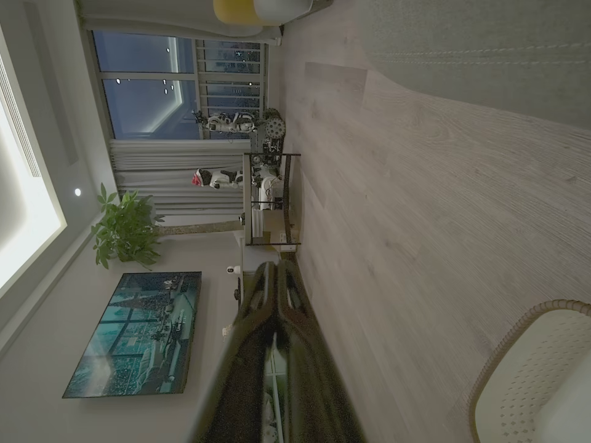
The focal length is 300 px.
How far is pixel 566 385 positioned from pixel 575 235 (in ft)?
0.69

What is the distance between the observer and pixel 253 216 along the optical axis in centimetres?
258.6

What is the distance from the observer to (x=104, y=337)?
2.22m

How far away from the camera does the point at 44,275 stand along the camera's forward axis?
2.84m

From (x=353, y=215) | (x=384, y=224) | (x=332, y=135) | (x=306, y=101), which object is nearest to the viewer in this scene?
(x=384, y=224)

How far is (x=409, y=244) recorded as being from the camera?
0.93 m

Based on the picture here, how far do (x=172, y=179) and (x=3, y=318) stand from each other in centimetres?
217.9

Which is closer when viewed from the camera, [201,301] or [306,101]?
[306,101]

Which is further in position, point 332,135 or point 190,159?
point 190,159

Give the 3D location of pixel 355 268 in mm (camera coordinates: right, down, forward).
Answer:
(264, 211, 1379)

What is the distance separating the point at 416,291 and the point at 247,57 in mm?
3553

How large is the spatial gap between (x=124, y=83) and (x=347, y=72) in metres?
3.39

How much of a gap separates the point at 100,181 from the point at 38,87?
1.21 metres

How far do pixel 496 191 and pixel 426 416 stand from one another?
2.160ft

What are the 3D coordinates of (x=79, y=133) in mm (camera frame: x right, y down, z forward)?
(-2607, -1057, 3485)

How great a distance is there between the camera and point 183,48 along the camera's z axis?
3.50 metres

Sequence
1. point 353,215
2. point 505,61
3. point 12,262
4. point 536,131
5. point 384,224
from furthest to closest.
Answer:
point 12,262, point 353,215, point 384,224, point 536,131, point 505,61

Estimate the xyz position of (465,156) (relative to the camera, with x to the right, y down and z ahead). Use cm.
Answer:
(37.0, -14.2, 69.5)

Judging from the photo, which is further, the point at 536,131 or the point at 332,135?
the point at 332,135

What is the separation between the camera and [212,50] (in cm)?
352.3

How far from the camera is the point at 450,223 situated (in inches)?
29.45

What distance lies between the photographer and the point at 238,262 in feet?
9.93

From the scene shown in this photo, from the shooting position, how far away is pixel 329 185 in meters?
1.72
